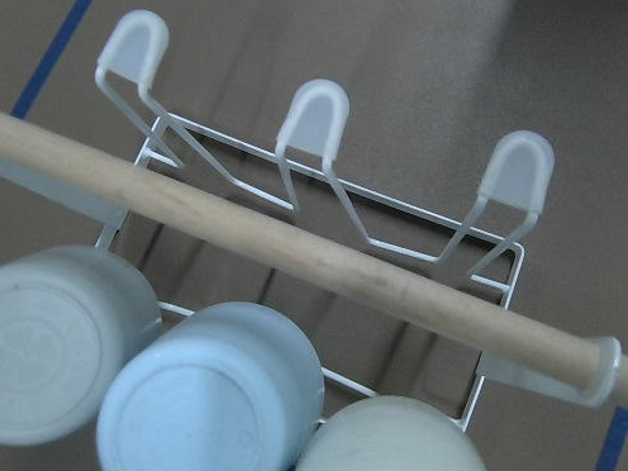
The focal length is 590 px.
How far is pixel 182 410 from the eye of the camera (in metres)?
0.18

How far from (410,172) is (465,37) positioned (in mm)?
95

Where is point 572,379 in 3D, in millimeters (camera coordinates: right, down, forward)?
(70, 39, 156)

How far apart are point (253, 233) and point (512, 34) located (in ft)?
0.88

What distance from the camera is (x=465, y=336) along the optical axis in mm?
162

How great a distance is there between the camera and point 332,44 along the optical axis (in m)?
0.37

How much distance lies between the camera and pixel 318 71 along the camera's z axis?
366 mm

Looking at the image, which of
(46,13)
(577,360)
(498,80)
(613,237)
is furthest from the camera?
(46,13)

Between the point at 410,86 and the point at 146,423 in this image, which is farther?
the point at 410,86

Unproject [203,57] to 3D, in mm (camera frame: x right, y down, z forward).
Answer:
(-70, -112, 373)

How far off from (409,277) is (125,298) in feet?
0.35

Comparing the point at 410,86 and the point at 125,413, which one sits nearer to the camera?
the point at 125,413

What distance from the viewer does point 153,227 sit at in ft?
1.16

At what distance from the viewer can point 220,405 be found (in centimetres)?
17.6

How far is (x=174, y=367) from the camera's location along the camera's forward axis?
0.584 ft

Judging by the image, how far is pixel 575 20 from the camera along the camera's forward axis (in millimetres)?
360

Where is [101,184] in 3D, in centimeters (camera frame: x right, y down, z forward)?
(-6.3, -1.5, 17.7)

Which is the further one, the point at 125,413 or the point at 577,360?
the point at 125,413

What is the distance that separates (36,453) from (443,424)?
26.0 cm

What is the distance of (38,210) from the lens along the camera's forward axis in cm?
36.2

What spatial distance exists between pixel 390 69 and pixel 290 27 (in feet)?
0.23

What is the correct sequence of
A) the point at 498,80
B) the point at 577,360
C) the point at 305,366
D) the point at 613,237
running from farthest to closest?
the point at 498,80 → the point at 613,237 → the point at 305,366 → the point at 577,360

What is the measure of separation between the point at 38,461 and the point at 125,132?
19.7cm
